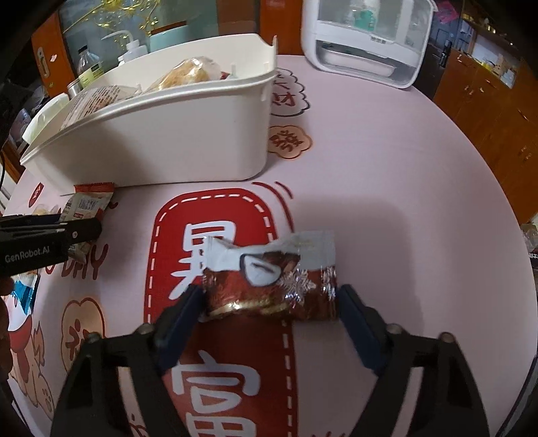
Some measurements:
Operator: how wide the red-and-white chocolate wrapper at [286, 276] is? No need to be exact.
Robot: 0.04m.
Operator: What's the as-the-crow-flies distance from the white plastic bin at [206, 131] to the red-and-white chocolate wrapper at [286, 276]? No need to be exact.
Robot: 0.10m.
